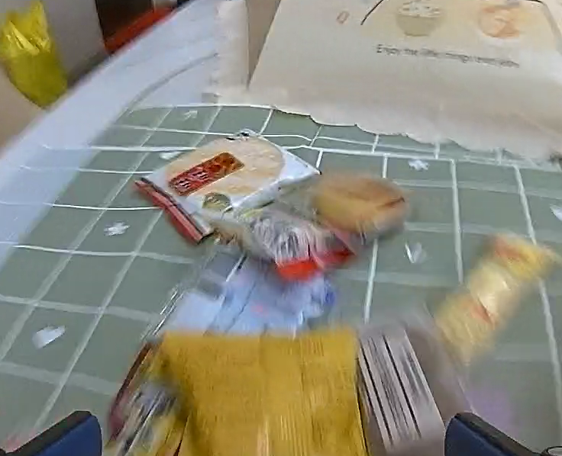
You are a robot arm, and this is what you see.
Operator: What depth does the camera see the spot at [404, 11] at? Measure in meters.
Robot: 0.431m
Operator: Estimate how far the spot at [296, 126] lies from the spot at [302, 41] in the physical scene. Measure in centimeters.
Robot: 8.2cm
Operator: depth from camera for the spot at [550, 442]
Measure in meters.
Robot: 0.211m
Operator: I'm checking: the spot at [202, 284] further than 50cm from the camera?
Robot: no
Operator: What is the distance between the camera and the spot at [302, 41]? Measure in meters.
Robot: 0.471m
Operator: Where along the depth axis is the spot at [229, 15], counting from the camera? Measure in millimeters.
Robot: 745mm
